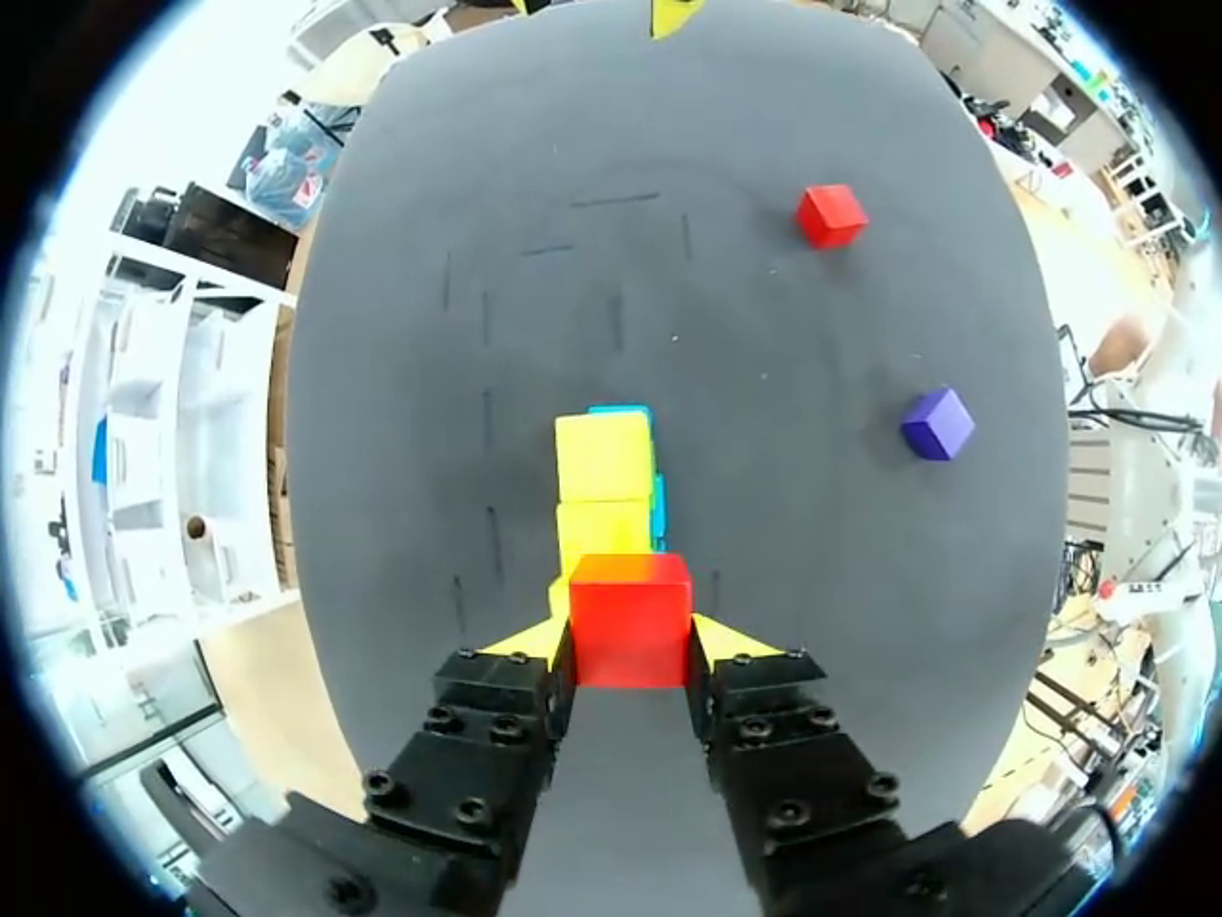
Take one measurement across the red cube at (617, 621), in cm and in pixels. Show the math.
True size ≈ 3.4 cm
Edge pixels: (569, 621), (692, 621)
Size in the image = 692 - 569 = 123 px
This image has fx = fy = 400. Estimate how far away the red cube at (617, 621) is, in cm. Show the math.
Distance = focal length * true size / size in the image = 400 * 3.4 / 123 = 11.1 cm
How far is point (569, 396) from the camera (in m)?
0.229
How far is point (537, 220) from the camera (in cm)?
23.1
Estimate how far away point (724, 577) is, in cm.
22.1
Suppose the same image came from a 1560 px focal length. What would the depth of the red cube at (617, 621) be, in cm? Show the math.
Distance = focal length * true size / size in the image = 1560 * 3.4 / 123 = 43.1 cm
